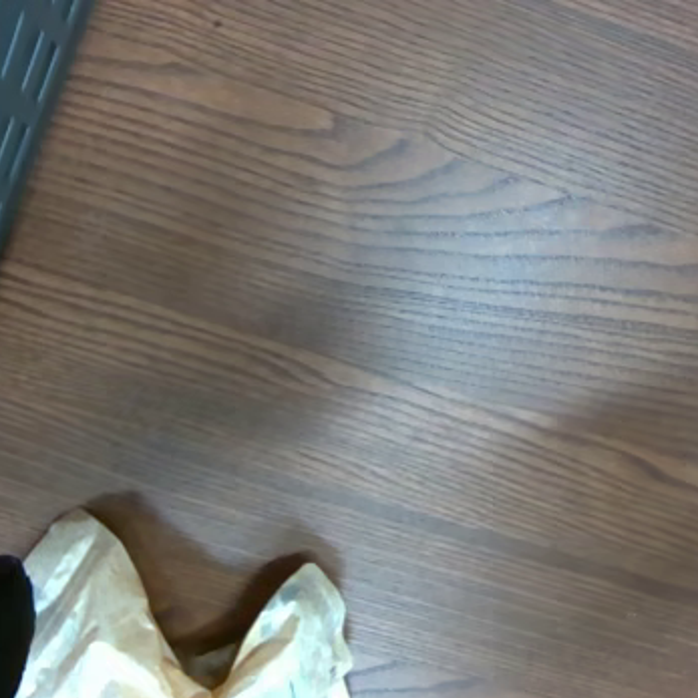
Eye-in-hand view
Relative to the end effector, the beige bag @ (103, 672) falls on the left.
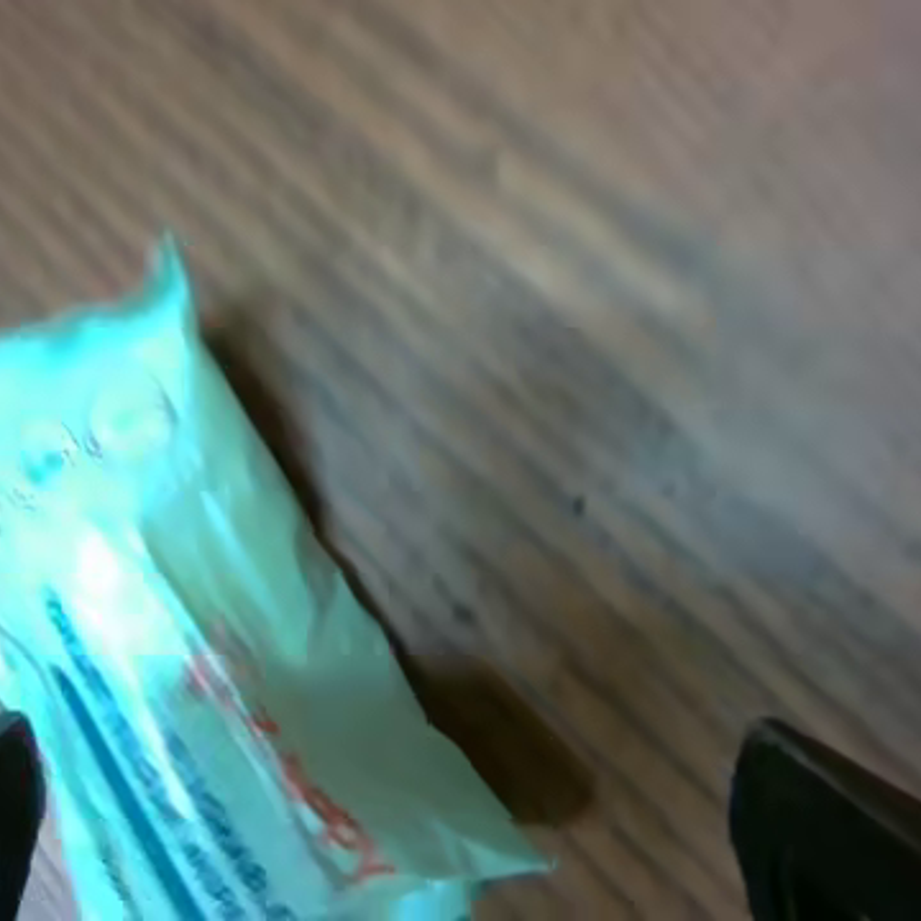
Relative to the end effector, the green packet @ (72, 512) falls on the left.
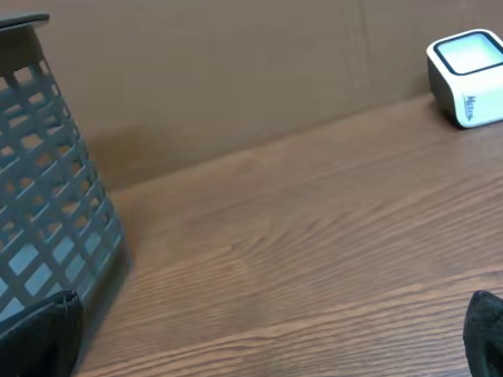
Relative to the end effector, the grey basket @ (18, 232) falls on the left.
